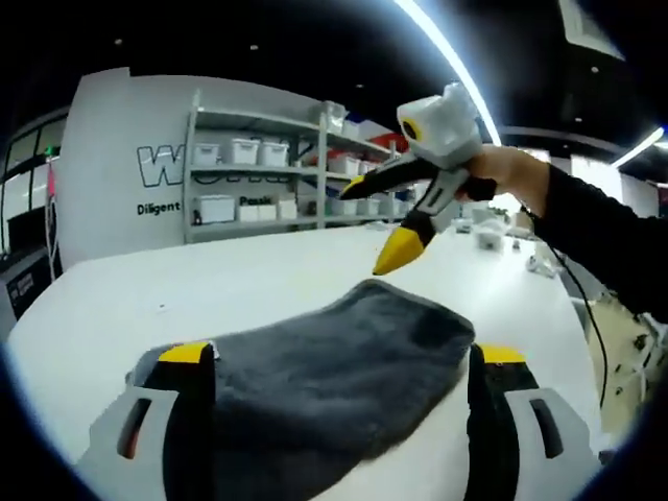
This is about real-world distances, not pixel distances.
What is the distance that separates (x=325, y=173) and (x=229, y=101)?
1.600m

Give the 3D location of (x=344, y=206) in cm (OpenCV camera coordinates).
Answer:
(10.2, -60.4, 303.0)

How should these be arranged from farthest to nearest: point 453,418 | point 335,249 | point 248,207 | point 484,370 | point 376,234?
point 248,207, point 376,234, point 335,249, point 453,418, point 484,370

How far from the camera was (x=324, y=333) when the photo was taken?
22.5 cm

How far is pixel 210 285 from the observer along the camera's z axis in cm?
39.9

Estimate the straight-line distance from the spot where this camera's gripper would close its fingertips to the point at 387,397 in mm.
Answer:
75

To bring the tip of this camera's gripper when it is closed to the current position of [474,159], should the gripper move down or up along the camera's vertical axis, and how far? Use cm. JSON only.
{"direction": "up", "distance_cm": 14.7}

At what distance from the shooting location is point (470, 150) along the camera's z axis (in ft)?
0.597

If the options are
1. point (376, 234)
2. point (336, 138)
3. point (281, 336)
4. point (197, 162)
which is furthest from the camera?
point (336, 138)

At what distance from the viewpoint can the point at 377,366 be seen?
0.174 metres

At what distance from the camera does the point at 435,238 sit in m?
1.040

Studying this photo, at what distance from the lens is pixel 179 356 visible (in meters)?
0.076

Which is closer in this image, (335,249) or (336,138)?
(335,249)

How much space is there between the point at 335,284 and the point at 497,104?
442.3 cm

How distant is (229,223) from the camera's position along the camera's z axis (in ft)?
6.648

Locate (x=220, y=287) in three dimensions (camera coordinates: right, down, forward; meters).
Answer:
(-0.234, 0.076, 0.396)

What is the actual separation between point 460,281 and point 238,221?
2.209 m

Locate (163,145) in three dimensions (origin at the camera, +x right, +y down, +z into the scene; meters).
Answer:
(-1.913, -1.144, 1.660)

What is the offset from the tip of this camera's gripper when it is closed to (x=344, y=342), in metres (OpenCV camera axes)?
(0.010, 0.043, 0.085)

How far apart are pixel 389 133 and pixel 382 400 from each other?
201.30 inches

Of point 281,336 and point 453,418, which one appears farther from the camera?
point 281,336

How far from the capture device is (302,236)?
1016mm

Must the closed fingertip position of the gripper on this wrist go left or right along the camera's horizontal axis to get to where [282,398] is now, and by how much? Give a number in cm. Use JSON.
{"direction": "left", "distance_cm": 3.8}

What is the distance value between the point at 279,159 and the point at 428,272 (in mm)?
2027

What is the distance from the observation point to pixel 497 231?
2.648 ft

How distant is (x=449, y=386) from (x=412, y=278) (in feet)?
1.084

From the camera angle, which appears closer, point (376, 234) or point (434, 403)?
point (434, 403)
